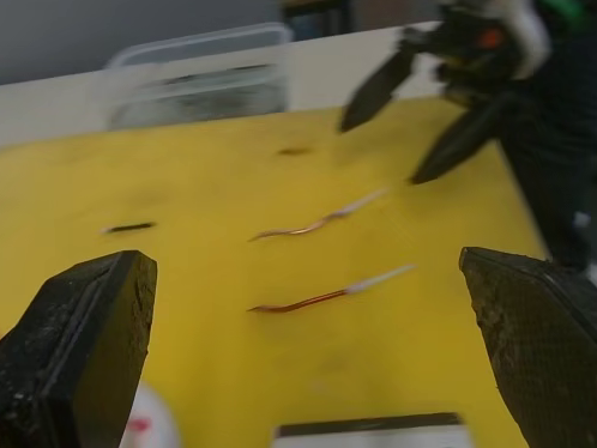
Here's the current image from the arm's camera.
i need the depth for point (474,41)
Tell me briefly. Depth: 0.294 m.
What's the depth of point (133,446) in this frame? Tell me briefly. 0.202 m from the camera.
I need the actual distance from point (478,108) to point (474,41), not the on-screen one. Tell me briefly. ~0.041 m
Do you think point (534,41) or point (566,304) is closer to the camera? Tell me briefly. Point (566,304) is closer to the camera.
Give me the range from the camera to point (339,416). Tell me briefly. I'd say 0.222 m.
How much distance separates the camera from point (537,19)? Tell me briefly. It's 0.282 m away.
